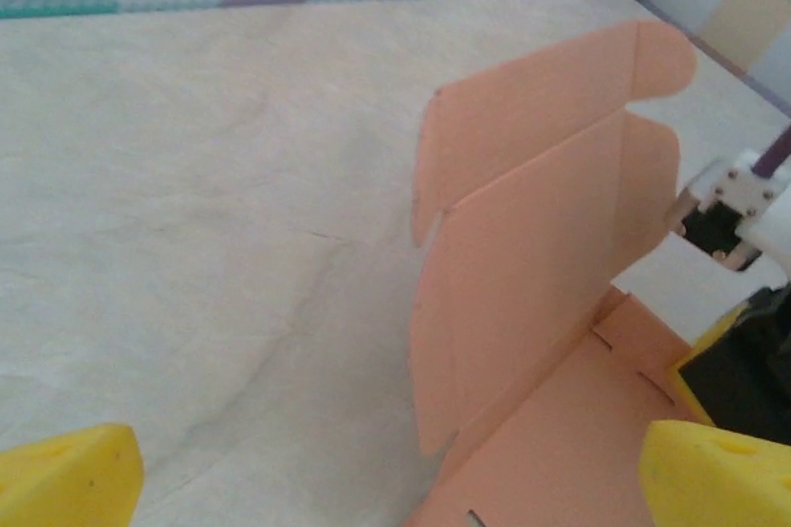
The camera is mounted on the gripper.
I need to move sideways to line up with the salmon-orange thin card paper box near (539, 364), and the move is 3.1 inches right.
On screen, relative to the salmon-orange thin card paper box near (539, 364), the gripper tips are lower.
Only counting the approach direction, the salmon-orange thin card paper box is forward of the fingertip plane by 5.8 inches.
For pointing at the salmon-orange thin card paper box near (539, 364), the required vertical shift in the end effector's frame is down.
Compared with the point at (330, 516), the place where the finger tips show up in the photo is higher.
